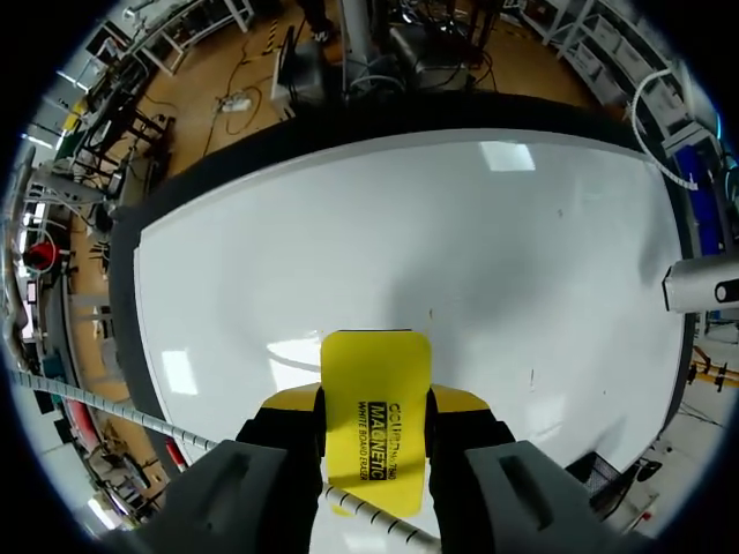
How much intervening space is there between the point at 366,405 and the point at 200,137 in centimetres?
181.6

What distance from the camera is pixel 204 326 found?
0.659 feet

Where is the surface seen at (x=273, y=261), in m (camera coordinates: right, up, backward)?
(-0.089, 0.018, -0.198)

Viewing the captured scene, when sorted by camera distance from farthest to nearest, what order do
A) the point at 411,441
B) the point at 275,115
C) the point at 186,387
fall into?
1. the point at 275,115
2. the point at 186,387
3. the point at 411,441

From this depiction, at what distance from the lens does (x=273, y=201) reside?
200mm

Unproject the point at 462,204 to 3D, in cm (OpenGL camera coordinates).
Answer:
(7.3, 6.6, -18.9)

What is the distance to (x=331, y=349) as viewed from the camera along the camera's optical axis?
3.87 inches

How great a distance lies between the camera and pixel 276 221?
19.9 cm

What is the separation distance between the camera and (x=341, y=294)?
0.193 meters

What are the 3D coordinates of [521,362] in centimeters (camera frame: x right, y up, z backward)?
(13.0, -7.2, -18.1)

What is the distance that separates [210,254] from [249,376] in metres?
0.126

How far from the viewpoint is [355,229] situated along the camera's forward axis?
0.194 m

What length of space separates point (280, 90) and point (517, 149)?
0.971 meters

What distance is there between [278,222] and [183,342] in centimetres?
17.6

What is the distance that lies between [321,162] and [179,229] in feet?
0.600

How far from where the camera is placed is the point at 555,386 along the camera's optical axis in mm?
177

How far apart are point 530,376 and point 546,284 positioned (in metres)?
0.086

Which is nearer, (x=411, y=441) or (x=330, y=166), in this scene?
(x=411, y=441)

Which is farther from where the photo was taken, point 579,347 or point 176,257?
point 176,257

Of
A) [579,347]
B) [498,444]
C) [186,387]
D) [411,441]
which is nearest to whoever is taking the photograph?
[498,444]

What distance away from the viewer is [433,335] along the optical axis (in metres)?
0.187

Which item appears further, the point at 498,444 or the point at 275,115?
the point at 275,115

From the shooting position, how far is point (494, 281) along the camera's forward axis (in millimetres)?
185
